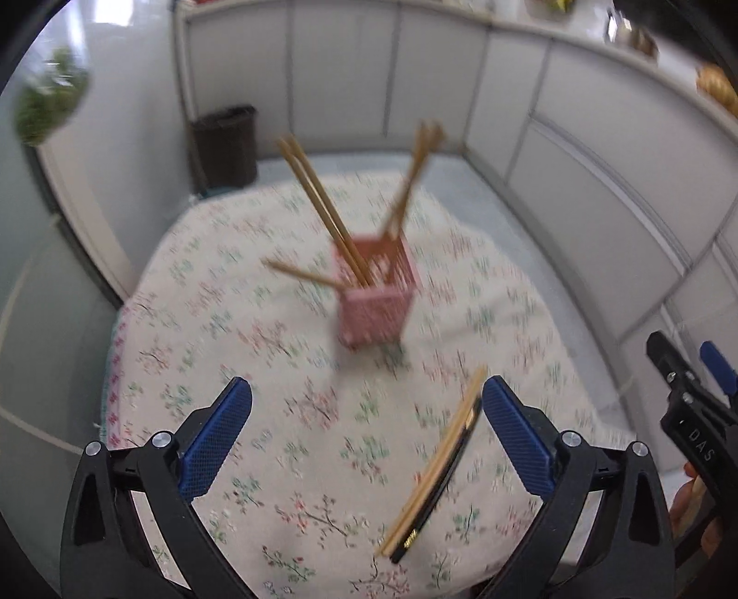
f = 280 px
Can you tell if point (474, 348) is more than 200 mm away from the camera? Yes.
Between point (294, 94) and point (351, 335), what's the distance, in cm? 106.3 cm.
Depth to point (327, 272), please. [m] 0.373 m.
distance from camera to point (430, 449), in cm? 25.4 cm.
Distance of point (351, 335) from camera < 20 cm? No.
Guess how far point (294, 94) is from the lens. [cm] 87.4 cm.
